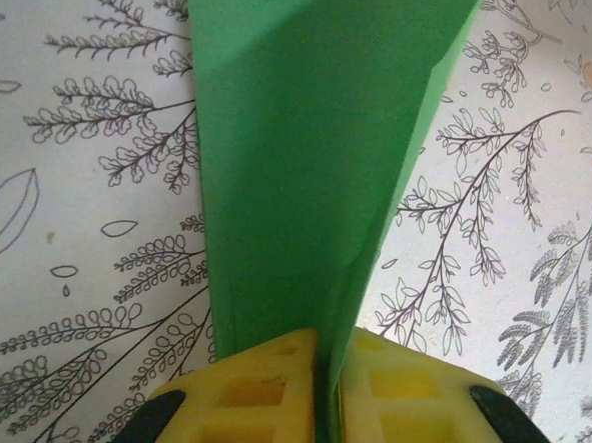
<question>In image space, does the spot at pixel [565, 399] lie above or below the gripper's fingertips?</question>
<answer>Below.</answer>
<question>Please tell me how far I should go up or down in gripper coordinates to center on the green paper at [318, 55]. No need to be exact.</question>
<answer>Up 6 cm.</answer>
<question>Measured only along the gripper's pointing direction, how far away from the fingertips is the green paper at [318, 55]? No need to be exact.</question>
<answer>4 cm.</answer>
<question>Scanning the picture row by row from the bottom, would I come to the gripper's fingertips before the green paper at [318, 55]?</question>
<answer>Yes.</answer>
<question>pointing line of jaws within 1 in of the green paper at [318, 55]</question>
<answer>No.</answer>
